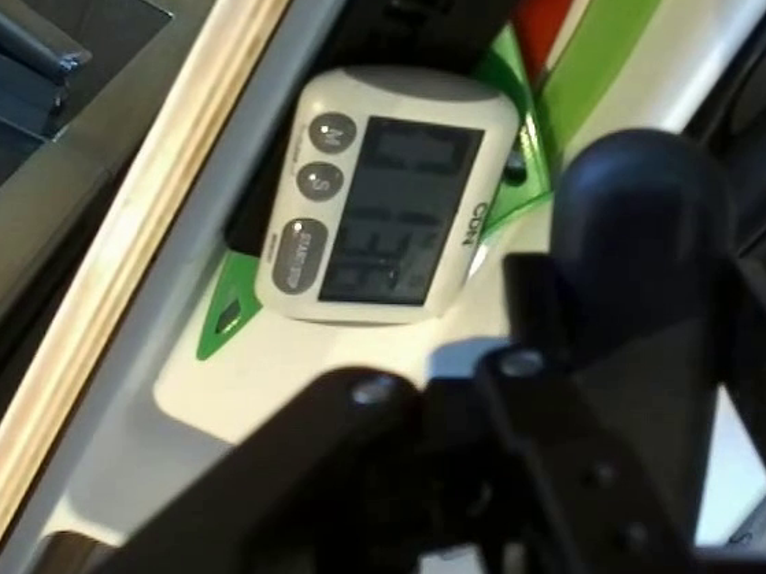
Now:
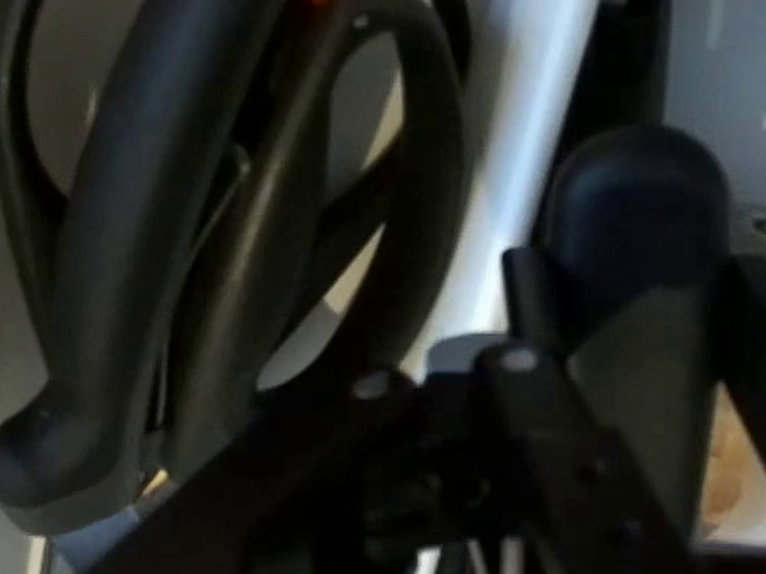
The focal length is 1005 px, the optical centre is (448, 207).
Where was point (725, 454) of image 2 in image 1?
out of view
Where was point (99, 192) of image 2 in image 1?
out of view
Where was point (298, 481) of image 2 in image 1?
on the gripper
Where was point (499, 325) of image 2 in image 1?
out of view
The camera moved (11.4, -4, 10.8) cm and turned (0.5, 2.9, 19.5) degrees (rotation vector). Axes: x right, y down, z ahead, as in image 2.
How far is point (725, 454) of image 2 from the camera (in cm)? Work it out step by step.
In image 1: out of view, so can't triangulate
Depth by eye: about 22.2 cm
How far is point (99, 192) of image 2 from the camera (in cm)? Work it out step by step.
In image 1: out of view, so can't triangulate
Depth by eye: about 15.0 cm
